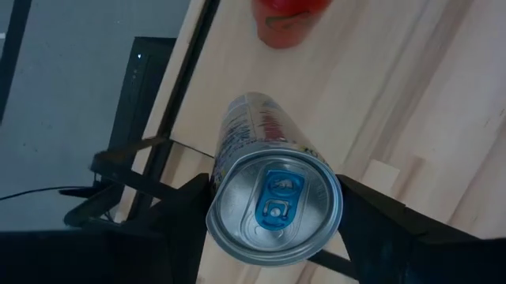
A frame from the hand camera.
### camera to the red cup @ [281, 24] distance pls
7.4 inches

